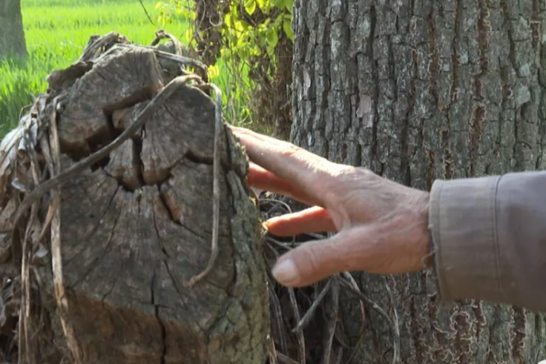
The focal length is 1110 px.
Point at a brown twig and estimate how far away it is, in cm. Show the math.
Pixel: (214, 185)
Edge pixels: (204, 277), (219, 89)
Span in the image = √((219 - 204)² + (277 - 89)²) = 189 px
Actual span ≈ 14.6 cm
Depth = focal length · actual span / span in the image = 1110 · 14.6 / 189 = 85.7 cm
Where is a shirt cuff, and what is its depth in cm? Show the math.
Pixel: (465, 239)
Edge pixels: (461, 179), (469, 298)
Span in the image = √((469 - 461)² + (298 - 179)²) = 119 px
Actual span ≈ 9.5 cm
Depth = focal length · actual span / span in the image = 1110 · 9.5 / 119 = 88.6 cm
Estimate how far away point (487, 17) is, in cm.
104.1
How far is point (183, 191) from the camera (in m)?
0.859
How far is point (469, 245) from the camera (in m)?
0.877
